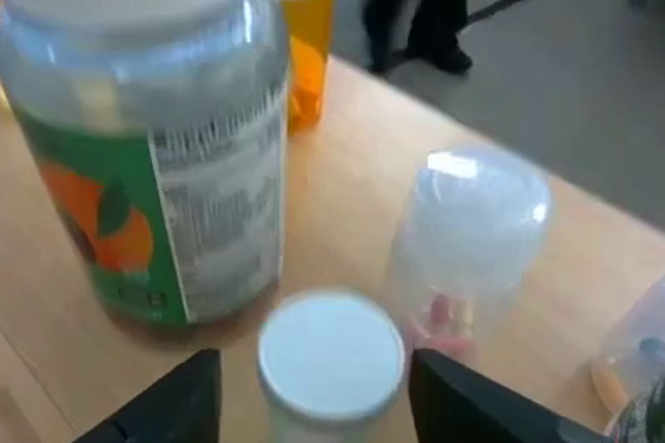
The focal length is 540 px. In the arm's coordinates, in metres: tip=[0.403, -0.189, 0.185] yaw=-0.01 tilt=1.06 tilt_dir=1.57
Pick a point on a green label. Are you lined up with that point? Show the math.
Green label: pixel (645, 430)
Where the gripper would land, going straight down: (329, 375)
Error right in the image: about 0.057 m
Error up in the image: about -0.013 m
Image right, in the arm's axes = (cos(yaw), sin(yaw)) = (cos(-0.01), sin(-0.01)) = (1.000, -0.010)
Image up, in the arm's axes = (-sin(yaw), cos(yaw)) = (0.010, 1.000)
Move = error right * image right + error up * image up = 0.057 * (1.000, -0.010) + (-0.013) * (0.010, 1.000) = (0.057, -0.014) m
Target = tip + move = (0.403, -0.189) + (0.057, -0.014) = (0.460, -0.203) m
Distance to move = sqrt(0.057^2 + (-0.014)^2) = 0.059 m
Lined up (within 0.02 m)? 0.059 >= 0.02, so no
